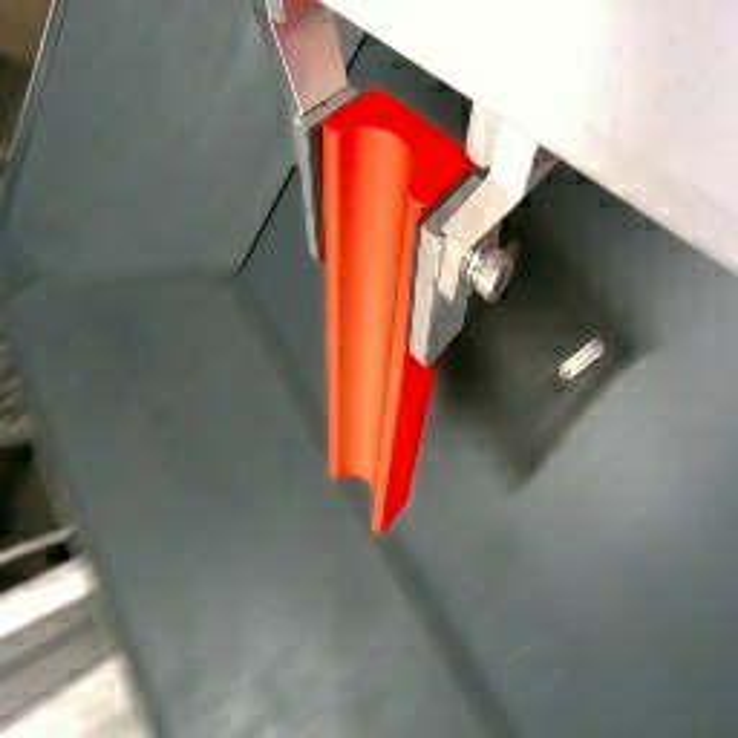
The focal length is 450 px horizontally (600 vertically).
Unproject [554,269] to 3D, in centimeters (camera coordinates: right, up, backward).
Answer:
(13.5, 5.2, -31.2)

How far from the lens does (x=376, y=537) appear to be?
0.39 meters

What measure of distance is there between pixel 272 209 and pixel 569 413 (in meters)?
0.30

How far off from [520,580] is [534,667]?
0.05m

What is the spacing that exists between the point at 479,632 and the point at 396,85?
0.34m

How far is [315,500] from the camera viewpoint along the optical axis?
399mm

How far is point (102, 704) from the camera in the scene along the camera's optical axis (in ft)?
1.28

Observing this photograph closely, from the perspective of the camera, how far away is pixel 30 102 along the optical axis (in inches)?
14.93

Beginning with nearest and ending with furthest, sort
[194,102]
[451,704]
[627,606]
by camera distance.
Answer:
[627,606]
[451,704]
[194,102]

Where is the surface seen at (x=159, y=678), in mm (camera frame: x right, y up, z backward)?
(-155, -179, -343)

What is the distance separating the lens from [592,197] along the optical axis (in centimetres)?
30.4

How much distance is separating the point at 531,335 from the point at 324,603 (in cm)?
22.8

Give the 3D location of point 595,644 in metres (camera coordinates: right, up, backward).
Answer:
(0.167, -0.147, -0.317)

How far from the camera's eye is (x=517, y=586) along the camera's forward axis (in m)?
0.34

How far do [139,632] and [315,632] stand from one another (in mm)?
139

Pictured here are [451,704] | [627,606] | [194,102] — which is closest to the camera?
[627,606]

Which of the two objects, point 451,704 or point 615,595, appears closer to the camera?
point 615,595

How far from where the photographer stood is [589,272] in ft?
1.01

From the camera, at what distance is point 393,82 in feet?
1.22

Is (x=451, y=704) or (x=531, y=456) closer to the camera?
(x=531, y=456)

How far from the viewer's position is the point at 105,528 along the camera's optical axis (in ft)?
1.24

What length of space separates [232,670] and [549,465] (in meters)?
0.27

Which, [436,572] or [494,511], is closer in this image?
[494,511]
